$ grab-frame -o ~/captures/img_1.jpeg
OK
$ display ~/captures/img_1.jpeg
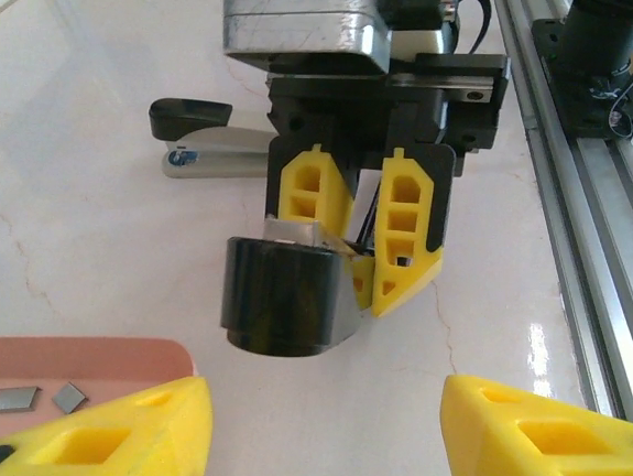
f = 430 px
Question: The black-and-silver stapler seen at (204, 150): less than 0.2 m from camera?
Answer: No

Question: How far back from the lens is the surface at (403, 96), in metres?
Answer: Approx. 0.158 m

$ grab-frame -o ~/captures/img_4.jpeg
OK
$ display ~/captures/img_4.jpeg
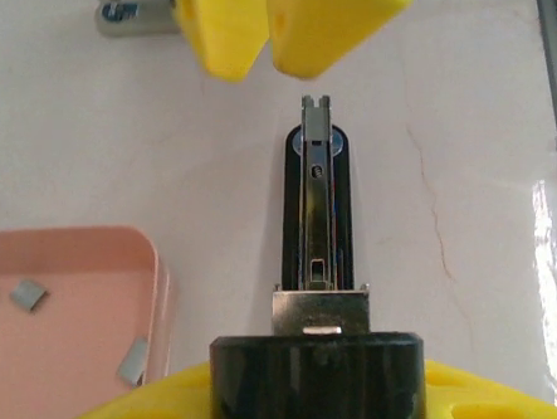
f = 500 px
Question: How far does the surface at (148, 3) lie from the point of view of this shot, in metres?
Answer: Approx. 0.354 m

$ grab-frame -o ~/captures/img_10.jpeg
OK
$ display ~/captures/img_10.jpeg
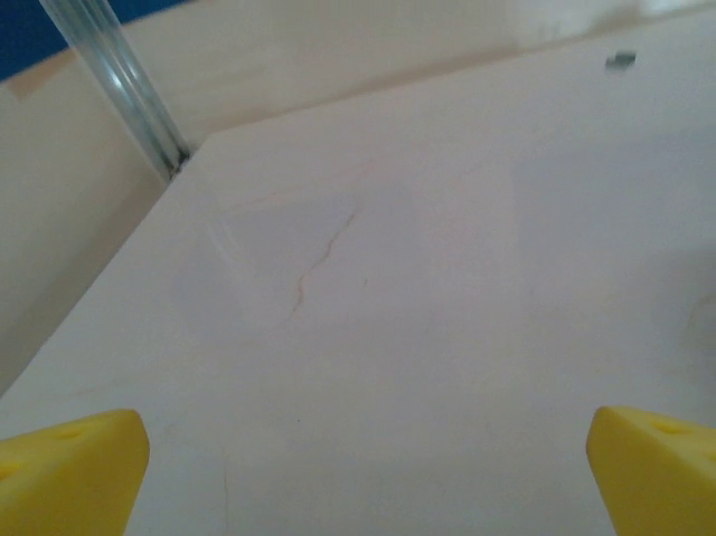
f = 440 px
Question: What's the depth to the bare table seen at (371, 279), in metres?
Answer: Approx. 0.244 m

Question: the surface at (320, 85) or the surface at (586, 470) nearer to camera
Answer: The surface at (586, 470)

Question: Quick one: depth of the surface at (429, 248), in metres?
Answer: Approx. 0.249 m

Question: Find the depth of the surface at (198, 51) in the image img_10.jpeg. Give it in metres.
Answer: Approx. 0.468 m

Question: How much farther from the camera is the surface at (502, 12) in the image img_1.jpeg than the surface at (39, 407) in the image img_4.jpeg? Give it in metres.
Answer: 0.263 m

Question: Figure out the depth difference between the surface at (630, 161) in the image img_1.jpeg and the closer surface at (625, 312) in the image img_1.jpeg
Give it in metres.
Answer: Approx. 0.078 m

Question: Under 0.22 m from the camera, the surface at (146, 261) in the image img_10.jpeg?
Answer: No

